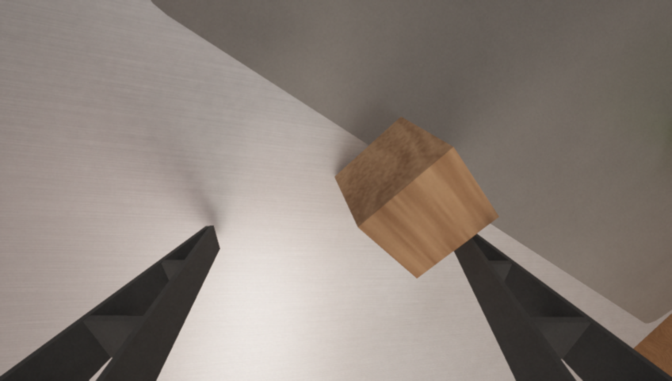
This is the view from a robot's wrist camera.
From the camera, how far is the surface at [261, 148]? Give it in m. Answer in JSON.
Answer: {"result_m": 0.104}
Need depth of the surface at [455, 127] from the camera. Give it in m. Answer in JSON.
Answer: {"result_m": 0.117}
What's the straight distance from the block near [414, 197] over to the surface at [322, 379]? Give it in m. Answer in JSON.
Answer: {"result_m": 0.175}
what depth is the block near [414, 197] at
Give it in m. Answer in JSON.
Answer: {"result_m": 0.083}
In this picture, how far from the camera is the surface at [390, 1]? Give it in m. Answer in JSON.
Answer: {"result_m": 0.090}
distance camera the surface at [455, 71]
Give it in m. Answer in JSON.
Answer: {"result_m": 0.105}
